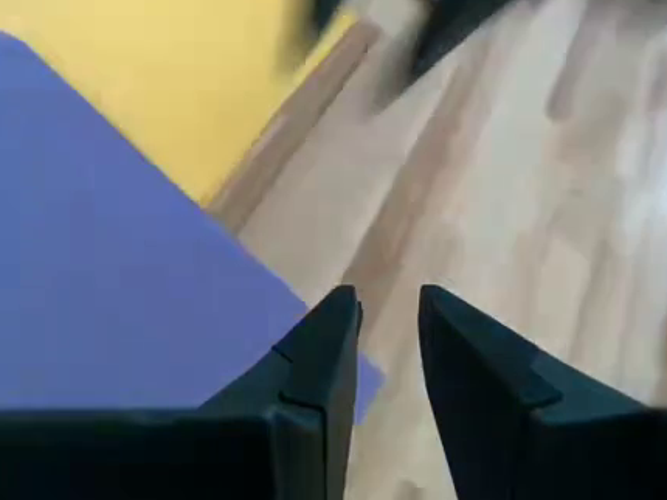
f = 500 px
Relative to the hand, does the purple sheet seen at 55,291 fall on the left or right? left
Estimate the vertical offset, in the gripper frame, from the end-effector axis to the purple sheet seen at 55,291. down 63 mm
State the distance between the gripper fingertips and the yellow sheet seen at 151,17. 295 mm
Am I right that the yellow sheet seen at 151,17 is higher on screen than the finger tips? yes
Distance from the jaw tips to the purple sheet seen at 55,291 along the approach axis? 132 mm
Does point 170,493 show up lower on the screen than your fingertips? yes
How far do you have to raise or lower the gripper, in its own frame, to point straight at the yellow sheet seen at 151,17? up 72 mm
